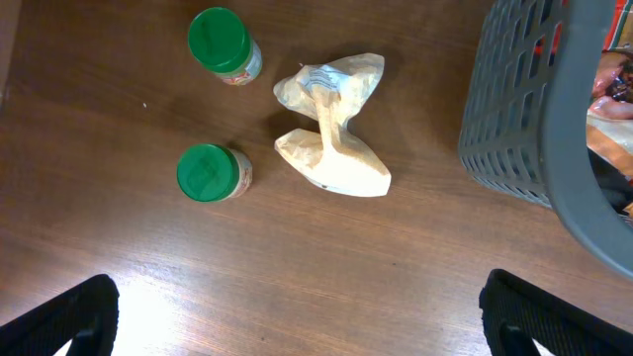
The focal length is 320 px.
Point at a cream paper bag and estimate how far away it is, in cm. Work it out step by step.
Pixel: (326, 93)
Edge pixels: (327, 65), (334, 191)
Apparent span = √((334 − 327)² + (191 − 65)²) = 126 px
True span ≈ 14.9 cm
Depth = focal length × true span / apparent span = 320 × 14.9 / 126 = 37.8 cm
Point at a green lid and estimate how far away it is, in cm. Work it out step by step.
Pixel: (208, 164)
Edge pixels: (177, 173), (238, 173)
Apparent span = 238 − 177 = 61 px
True span ≈ 6.8 cm
Depth = focal length × true span / apparent span = 320 × 6.8 / 61 = 35.7 cm
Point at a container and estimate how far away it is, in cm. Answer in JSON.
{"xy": [524, 154], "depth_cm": 20.2}
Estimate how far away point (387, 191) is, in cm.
41.9
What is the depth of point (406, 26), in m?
0.417
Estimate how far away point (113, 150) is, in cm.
45.4
